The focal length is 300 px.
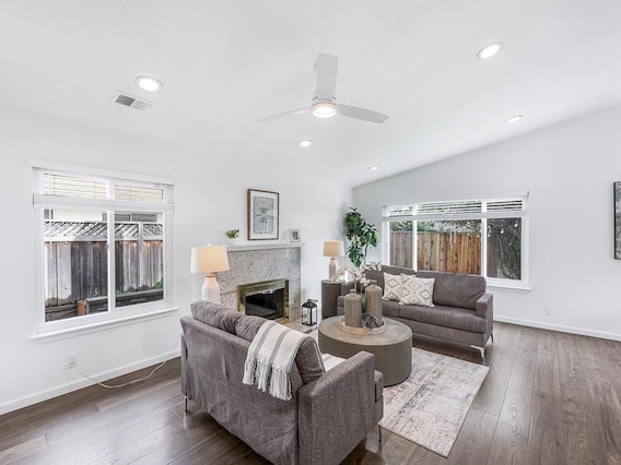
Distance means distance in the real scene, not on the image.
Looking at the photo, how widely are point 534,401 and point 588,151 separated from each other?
3571 mm

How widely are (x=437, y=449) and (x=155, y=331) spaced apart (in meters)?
2.92

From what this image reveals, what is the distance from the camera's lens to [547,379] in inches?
117

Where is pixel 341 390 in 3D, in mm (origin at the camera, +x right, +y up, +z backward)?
(182, -931, -1752)

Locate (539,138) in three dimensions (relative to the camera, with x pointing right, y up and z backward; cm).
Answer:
(342, 141, -447)

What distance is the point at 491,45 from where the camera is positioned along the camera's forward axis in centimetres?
229

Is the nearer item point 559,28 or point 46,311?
point 559,28

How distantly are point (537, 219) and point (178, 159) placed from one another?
5.12 metres

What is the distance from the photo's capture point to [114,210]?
302 cm

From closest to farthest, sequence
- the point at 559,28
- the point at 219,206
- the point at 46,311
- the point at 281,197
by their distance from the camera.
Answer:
the point at 559,28 → the point at 46,311 → the point at 219,206 → the point at 281,197

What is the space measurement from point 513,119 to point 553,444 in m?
3.58

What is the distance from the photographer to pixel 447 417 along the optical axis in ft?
7.79

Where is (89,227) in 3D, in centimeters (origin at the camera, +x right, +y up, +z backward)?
(-219, 5, -292)

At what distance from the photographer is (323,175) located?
5373mm

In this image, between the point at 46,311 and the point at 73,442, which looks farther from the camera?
the point at 46,311

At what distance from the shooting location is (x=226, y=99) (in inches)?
102

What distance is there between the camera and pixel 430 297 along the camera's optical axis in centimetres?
405

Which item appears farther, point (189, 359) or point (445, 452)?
point (189, 359)

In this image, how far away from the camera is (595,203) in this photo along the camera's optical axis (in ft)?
13.5

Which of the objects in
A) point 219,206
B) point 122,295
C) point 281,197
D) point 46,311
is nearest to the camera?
point 46,311

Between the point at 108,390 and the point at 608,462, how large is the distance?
390 centimetres

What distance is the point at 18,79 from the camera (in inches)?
80.8

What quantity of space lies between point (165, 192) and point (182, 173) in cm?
30
